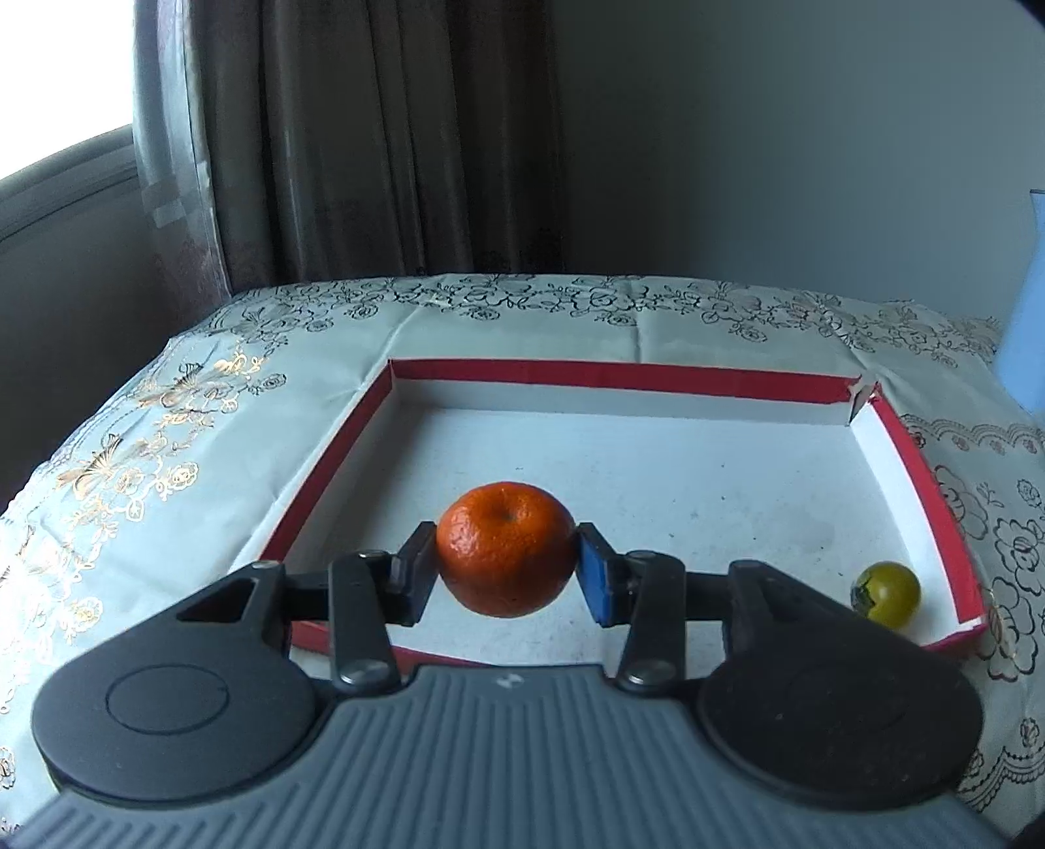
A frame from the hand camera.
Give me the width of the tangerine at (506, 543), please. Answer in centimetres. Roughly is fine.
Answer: 4 cm
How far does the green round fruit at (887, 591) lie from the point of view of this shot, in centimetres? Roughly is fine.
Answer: 15 cm
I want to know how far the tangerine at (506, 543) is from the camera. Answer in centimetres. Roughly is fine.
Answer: 12 cm
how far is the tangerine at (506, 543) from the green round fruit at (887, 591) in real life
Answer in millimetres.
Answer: 162 mm
